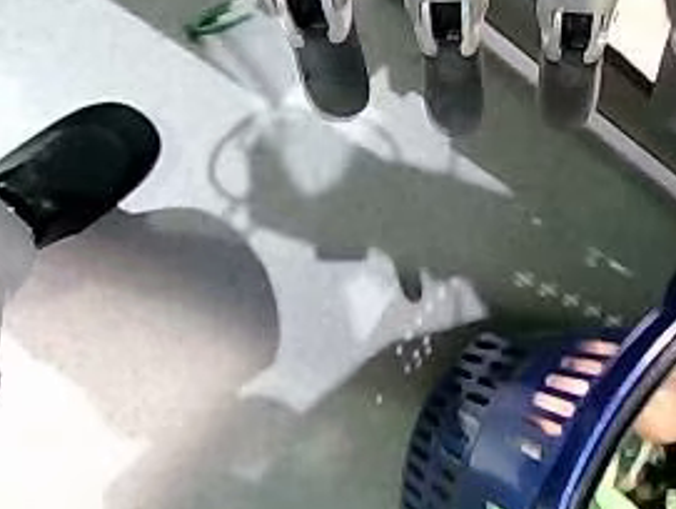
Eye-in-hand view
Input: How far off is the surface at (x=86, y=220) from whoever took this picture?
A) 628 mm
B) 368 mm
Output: A)
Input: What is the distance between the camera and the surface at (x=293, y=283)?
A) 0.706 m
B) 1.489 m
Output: A)
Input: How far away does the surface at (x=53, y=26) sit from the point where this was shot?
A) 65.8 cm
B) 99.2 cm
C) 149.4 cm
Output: A)
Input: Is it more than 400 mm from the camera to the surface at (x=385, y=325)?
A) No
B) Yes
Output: B)
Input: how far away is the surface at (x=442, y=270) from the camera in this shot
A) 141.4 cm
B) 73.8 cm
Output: B)
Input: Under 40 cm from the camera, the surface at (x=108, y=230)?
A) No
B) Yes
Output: A)
